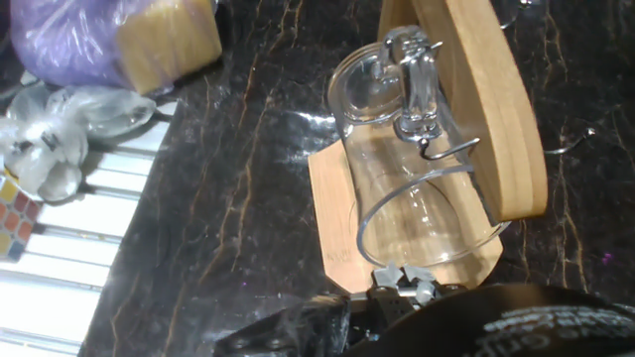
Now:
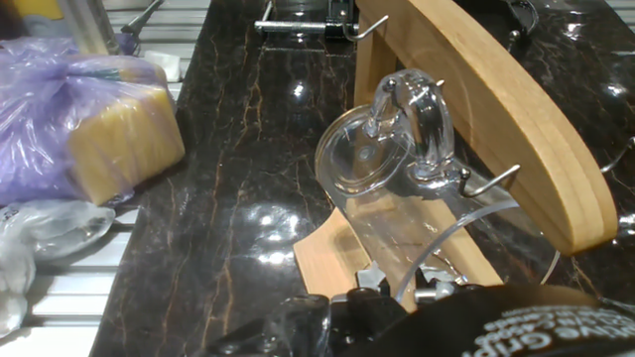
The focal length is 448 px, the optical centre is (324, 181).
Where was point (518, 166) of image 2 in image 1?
[478, 139]
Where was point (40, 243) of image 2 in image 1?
[91, 124]
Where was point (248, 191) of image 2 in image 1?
[276, 99]
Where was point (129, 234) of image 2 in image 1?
[168, 124]
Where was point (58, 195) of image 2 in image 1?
[106, 83]
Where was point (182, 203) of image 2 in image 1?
[215, 102]
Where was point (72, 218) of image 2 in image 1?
[119, 106]
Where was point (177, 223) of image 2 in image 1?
[209, 120]
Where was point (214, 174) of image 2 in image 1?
[247, 77]
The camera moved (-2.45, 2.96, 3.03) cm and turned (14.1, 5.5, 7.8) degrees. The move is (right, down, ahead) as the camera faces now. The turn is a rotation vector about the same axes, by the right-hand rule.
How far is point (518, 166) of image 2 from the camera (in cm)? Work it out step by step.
Same point in image 1: (478, 139)
Lens distortion: small
With the camera's turn undone = (478, 139) rotated by (-14.1, -5.5, -7.8) degrees = (432, 232)
Disparity in x = 432 - 518 = -86 px
Pixels from centre = 432 - 324 = 108 px
Depth = (focal length * move right - pixels from centre * move ahead) / disparity = (448 * (-2.45) - 108 * 3.03) / (-86) = (-1097.6 - 327.24) / (-86) = -1424.84 / (-86) = 16.6 cm
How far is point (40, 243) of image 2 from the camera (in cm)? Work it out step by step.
Same point in image 1: (91, 124)
Lens distortion: small
With the camera's turn undone = (91, 124) rotated by (-14.1, -5.5, -7.8) degrees = (33, 272)
Disparity in y = 272 - 243 = 29 px
Pixels from centre = 272 - 181 = 91 px
Depth = (focal length * move down - pixels from centre * move ahead) / disparity = (448 * 2.96 - 91 * 3.03) / 29 = (1326.08 - 275.73) / 29 = 1050.35 / 29 = 36.2 cm
